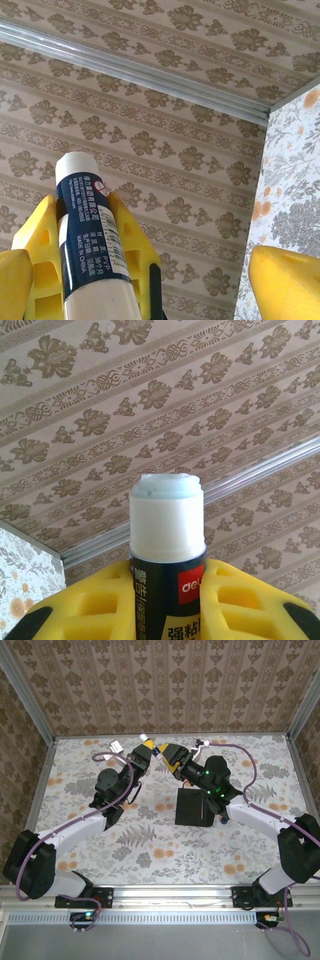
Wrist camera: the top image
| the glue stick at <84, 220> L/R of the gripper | left |
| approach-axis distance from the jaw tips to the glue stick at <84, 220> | 2.0 centimeters |
